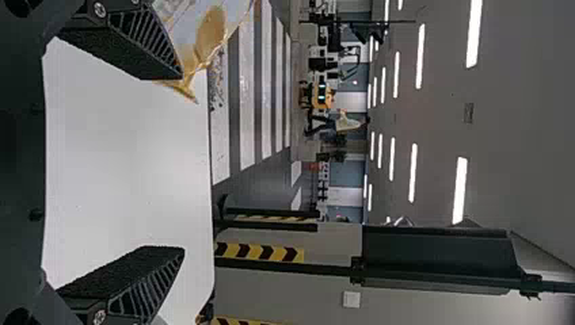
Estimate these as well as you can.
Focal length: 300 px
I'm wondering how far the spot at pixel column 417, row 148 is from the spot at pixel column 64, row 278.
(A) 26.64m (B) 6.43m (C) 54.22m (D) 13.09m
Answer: B
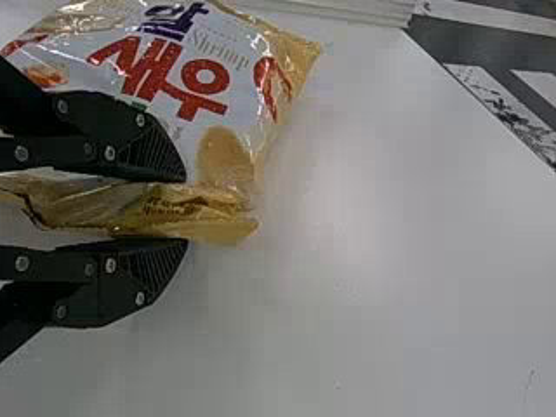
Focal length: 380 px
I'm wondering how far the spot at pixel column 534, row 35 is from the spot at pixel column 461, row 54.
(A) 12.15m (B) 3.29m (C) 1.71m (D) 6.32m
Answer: C
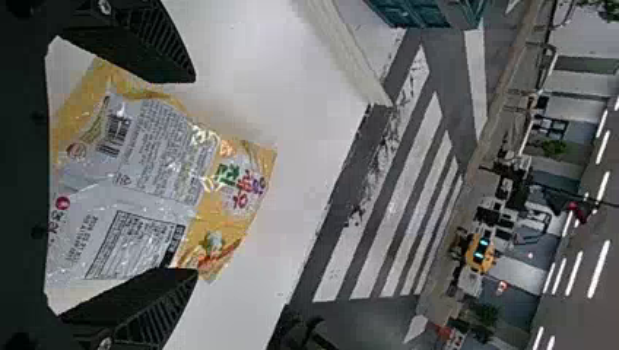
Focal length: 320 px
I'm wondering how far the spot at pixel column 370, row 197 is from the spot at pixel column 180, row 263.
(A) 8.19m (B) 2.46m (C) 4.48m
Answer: B
